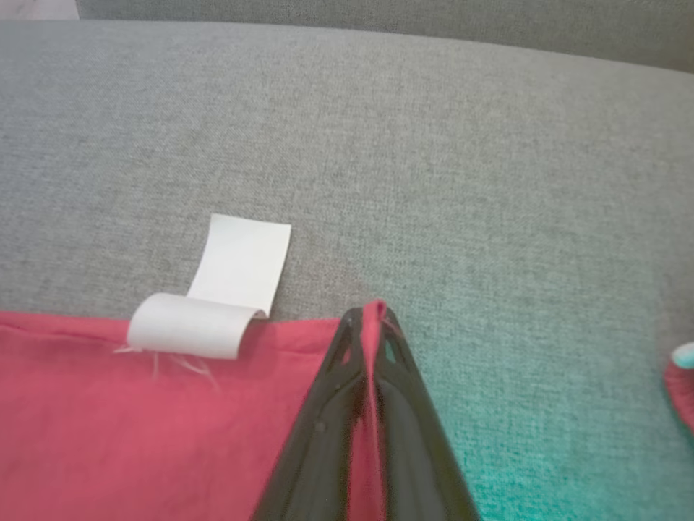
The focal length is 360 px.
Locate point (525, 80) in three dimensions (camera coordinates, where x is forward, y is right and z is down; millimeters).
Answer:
(155, 77, -78)

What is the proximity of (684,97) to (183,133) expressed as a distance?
0.704ft

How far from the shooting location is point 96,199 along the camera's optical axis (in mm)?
124

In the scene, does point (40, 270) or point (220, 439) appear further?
point (40, 270)

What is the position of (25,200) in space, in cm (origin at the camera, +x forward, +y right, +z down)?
(12.5, -11.0, -2.1)

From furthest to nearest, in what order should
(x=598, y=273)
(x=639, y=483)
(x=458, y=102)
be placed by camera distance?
(x=458, y=102) > (x=598, y=273) > (x=639, y=483)

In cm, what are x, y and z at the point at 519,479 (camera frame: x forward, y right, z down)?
(8.4, 4.4, 5.6)

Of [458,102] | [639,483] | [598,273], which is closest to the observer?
[639,483]

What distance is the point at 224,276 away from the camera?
0.109 m

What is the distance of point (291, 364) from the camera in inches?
3.73

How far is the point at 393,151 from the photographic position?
13.2cm

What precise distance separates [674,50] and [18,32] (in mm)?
431

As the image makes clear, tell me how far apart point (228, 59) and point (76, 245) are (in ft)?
0.332

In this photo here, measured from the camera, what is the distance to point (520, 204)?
0.396ft

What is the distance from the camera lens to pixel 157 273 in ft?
0.362

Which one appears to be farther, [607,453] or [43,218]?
[43,218]

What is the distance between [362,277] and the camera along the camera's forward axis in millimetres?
109

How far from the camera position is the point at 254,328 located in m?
0.099

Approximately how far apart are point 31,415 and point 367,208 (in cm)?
10.9

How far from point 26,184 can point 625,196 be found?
0.695 ft

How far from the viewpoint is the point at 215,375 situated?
0.093 metres

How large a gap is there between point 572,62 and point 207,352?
0.644ft

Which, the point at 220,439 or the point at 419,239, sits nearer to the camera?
the point at 220,439
